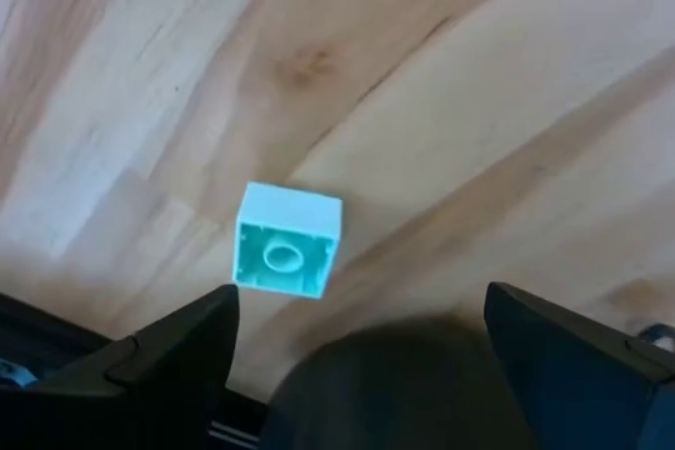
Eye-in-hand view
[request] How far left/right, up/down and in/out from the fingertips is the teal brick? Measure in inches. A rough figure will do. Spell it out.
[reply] one inch left; zero inches up; one inch forward
